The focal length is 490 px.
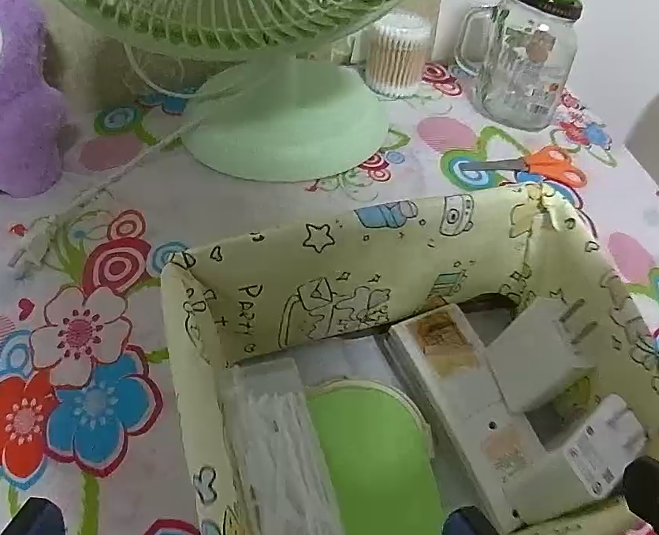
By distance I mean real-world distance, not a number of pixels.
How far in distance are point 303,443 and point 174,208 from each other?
0.217 meters

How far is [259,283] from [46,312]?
171mm

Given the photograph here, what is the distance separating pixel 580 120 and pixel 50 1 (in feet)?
1.705

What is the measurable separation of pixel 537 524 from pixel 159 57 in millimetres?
459

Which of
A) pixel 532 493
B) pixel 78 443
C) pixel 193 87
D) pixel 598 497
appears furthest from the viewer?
pixel 193 87

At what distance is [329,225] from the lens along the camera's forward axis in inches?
7.84

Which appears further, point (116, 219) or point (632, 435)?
point (116, 219)

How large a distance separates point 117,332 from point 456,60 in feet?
1.354

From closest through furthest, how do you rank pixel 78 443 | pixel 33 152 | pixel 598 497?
1. pixel 598 497
2. pixel 78 443
3. pixel 33 152

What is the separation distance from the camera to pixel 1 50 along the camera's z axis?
271 millimetres

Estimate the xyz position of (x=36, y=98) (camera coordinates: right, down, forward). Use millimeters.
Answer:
(-215, -144, 310)

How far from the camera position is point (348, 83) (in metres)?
0.412

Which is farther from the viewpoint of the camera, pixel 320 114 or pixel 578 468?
pixel 320 114

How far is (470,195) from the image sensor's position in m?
0.215

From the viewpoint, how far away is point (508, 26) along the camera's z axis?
0.364 m

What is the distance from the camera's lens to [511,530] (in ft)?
0.620

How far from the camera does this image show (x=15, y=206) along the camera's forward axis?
1.112ft

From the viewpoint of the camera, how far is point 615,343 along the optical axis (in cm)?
19.4

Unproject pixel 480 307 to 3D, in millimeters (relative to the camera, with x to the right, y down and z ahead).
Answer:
(91, 21, 281)

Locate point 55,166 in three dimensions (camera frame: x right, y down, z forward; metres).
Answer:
(-0.220, -0.094, 0.351)

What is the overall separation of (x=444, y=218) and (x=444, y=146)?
0.682 ft

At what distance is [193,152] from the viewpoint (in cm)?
37.1

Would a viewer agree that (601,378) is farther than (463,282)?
No
